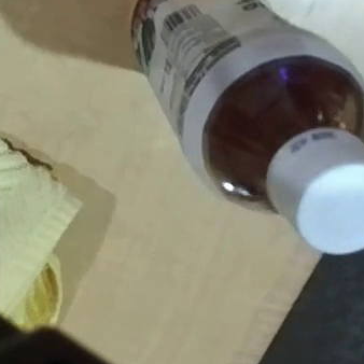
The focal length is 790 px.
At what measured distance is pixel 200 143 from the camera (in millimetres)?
278

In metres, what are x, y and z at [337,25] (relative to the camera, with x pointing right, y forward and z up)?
(0.082, 0.435, 0.084)

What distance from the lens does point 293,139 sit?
25.6 cm

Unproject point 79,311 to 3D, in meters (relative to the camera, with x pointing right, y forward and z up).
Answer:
(-0.064, 0.485, -0.080)

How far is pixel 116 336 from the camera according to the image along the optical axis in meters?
0.498

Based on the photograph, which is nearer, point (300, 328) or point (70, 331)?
point (70, 331)

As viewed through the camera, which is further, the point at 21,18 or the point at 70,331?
the point at 70,331

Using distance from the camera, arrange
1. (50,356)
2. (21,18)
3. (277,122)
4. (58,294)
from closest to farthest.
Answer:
(50,356) → (277,122) → (21,18) → (58,294)

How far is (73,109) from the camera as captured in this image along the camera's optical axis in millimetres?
425

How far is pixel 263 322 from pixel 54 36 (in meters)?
0.230

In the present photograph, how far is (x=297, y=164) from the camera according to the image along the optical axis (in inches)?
9.61

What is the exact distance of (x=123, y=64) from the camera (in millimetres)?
420

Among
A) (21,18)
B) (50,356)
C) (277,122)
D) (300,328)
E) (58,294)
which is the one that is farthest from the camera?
(300,328)

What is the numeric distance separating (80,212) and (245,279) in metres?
0.114

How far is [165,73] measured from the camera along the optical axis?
0.327 m

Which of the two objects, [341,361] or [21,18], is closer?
[21,18]

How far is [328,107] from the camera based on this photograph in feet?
0.868

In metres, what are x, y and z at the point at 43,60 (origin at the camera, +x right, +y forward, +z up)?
(-0.073, 0.409, 0.064)

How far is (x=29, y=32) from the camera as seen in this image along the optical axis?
401mm

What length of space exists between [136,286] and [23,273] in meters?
0.098

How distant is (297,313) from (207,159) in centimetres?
65.6

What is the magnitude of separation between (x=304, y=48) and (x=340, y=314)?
0.683 meters

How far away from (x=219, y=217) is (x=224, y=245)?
2.0 centimetres
